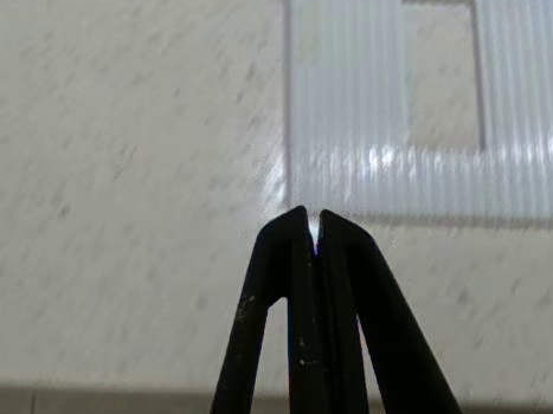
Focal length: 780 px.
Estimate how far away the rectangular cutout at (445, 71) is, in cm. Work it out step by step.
Real span ≈ 2.8 cm
Endpoints: (408, 73), (476, 70)
Span in the image = sqrt((476 - 408)^2 + (73 - 70)^2) = 68 px
Distance from the camera = focal length * real span / span in the image = 780 * 2.8 / 68 = 32.1 cm
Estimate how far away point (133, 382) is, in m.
0.271
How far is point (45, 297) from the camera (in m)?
0.278
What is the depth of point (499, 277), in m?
0.291
